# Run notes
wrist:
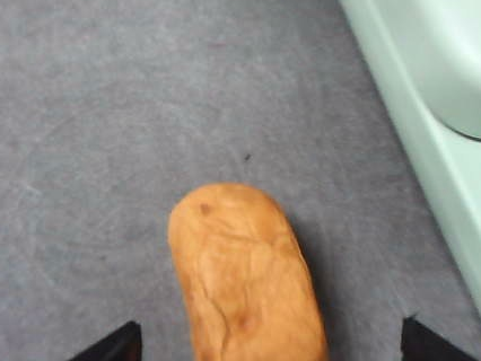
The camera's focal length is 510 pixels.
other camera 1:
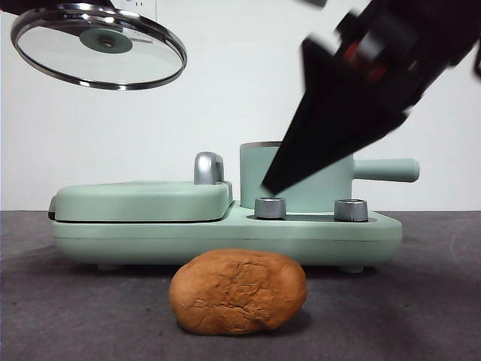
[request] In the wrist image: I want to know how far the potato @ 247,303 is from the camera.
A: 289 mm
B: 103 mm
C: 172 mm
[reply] C
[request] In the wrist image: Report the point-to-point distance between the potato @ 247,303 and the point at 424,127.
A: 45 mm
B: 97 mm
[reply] B
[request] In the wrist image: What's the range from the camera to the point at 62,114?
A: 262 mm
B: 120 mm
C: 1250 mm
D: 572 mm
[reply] A
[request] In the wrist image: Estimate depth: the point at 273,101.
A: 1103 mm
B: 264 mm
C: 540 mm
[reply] B
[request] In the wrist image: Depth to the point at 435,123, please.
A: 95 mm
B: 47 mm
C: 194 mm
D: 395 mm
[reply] C
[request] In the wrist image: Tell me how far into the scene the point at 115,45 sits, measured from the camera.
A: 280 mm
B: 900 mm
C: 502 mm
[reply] A
